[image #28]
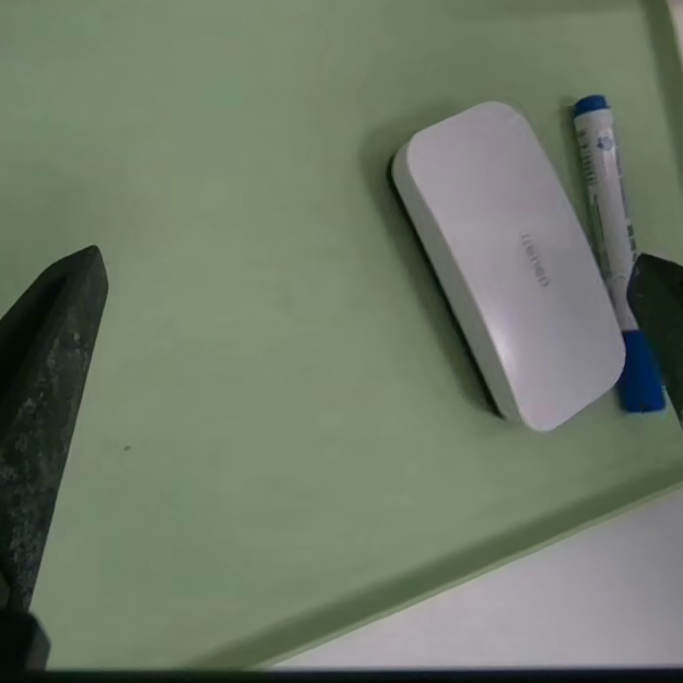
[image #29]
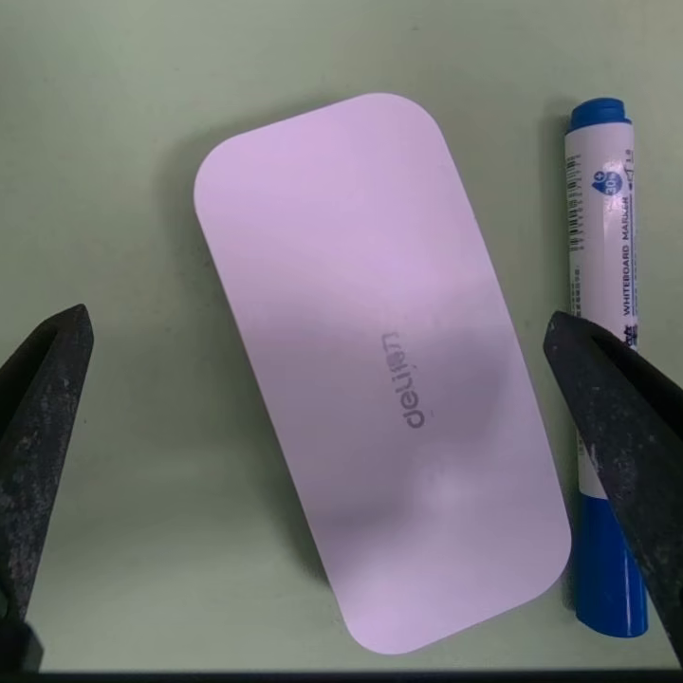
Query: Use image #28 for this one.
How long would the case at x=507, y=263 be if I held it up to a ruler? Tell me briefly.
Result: Somewhere around 129 mm.
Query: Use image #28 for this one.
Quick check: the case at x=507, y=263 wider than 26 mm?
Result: Yep
